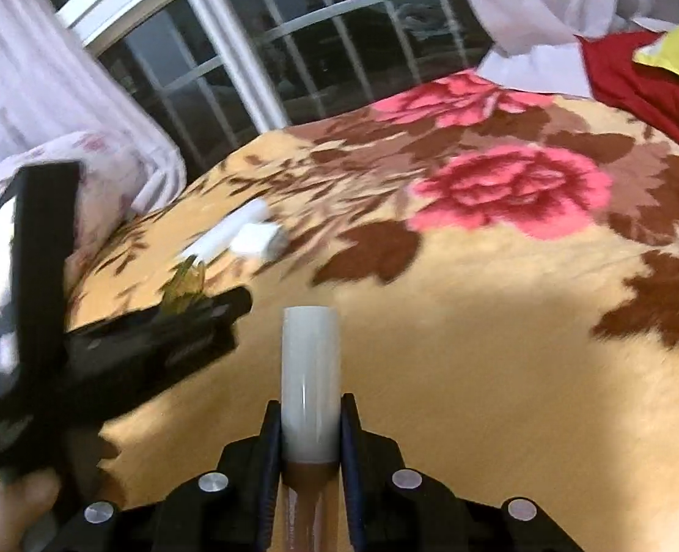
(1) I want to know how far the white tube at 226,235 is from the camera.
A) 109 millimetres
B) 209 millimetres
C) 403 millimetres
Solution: C
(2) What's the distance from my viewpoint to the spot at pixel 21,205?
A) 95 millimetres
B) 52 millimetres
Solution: A
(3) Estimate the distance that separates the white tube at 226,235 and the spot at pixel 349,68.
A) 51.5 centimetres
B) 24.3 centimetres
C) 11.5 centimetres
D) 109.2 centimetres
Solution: A
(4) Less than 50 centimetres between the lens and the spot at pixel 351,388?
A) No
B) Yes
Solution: B
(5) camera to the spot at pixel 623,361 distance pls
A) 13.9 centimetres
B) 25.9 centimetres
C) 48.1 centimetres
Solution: A
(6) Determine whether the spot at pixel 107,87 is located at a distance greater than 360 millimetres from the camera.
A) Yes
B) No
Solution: A
